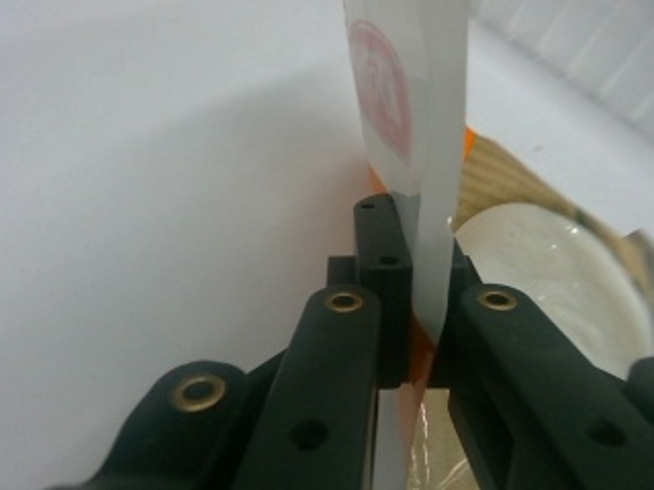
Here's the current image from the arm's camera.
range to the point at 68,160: 17.6 cm
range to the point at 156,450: 5.2 cm
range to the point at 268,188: 18.6 cm
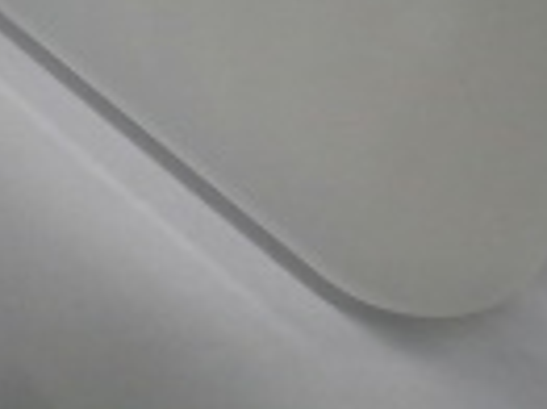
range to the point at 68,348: 12.9 cm
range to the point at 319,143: 12.4 cm
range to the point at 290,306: 14.3 cm
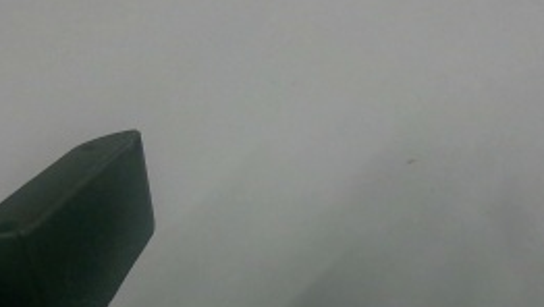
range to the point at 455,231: 12.4 cm
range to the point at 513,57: 15.5 cm
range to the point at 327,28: 19.1 cm
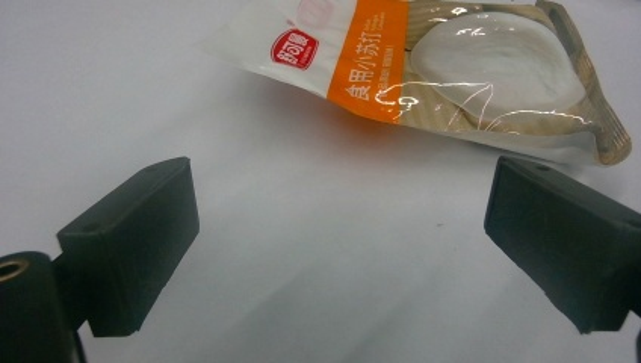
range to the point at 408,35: 20.5 cm
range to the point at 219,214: 14.8 cm
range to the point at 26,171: 16.2 cm
